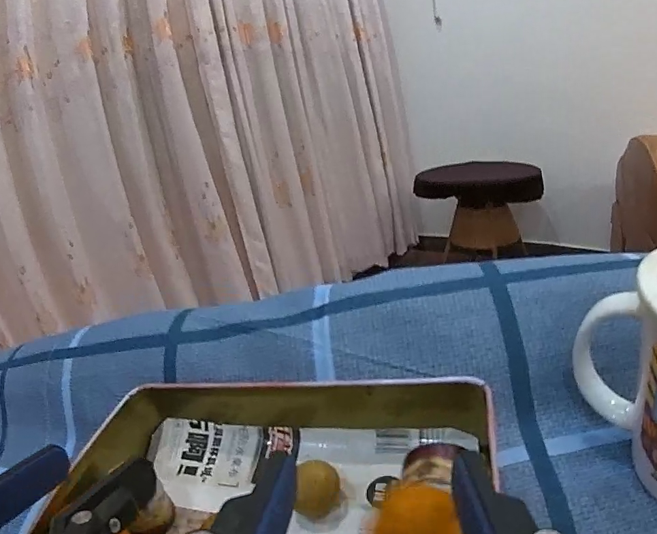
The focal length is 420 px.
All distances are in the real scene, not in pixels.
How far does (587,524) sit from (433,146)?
2.456 meters

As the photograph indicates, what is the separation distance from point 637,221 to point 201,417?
1.428 metres

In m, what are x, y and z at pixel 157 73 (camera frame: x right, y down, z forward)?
(-0.543, -0.639, 1.152)

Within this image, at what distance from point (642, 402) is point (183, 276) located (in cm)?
135.7

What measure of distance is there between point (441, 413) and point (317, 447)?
6.7cm

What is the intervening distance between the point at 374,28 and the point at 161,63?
1.344m

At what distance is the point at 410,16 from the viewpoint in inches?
82.14

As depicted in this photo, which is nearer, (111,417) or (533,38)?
(111,417)

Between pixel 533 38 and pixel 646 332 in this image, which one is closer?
pixel 646 332

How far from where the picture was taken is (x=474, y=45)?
198.6 cm

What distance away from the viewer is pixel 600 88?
168.9cm

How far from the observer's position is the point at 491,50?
6.376ft

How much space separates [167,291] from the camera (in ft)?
4.248

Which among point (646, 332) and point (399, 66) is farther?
point (399, 66)

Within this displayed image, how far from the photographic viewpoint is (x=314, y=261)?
1836 millimetres

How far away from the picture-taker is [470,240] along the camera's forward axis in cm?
188.5

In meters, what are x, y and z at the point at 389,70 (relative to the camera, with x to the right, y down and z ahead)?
(0.310, -1.128, 2.163)

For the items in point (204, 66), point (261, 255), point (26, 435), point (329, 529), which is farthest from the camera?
point (261, 255)

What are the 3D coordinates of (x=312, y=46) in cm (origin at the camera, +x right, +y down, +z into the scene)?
(-9.8, -104.7, 177.1)

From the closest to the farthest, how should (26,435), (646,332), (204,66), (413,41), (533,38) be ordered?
(646,332) < (26,435) < (204,66) < (533,38) < (413,41)

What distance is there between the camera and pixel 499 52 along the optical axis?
6.325 feet

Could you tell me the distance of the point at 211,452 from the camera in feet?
0.703

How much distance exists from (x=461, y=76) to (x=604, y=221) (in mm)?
1129
